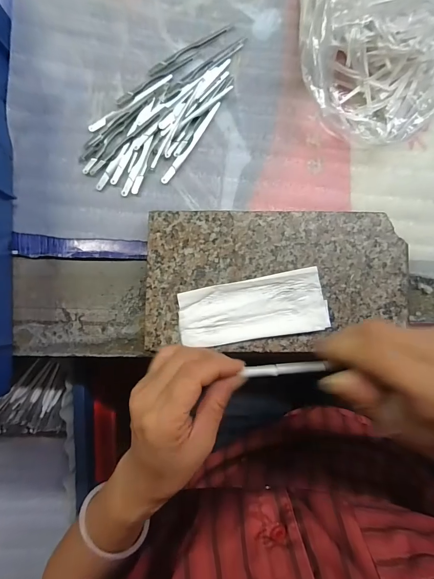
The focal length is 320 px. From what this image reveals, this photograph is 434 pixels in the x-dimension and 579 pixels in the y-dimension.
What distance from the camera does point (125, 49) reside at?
0.341m

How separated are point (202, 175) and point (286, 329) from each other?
0.181 m

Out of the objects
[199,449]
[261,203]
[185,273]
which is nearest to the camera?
[199,449]

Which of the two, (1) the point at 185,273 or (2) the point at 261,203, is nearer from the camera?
(1) the point at 185,273

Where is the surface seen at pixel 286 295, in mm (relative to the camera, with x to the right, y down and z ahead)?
(64, 5, 291)

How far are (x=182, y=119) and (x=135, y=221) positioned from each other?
0.116 metres

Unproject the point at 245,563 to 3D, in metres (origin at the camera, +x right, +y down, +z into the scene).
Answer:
(0.021, 0.203, 0.235)

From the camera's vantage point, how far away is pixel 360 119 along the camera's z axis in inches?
12.88

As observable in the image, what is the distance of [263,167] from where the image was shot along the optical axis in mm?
332

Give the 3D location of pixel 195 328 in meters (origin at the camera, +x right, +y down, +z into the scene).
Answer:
(-0.020, 0.036, 0.293)

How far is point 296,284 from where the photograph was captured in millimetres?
289

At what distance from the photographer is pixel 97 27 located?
0.337 metres

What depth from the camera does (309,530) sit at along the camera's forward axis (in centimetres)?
24.4

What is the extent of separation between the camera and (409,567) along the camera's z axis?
0.221 metres

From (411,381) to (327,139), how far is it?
0.261 m

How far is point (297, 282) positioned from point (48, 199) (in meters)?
0.271

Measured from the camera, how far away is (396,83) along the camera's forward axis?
1.028 feet

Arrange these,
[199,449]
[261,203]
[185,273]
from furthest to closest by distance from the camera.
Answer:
[261,203] → [185,273] → [199,449]

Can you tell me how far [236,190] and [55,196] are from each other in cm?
19.1

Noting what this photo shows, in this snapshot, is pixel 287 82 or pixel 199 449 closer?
pixel 199 449

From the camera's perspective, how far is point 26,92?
0.331m

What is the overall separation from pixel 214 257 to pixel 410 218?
209mm
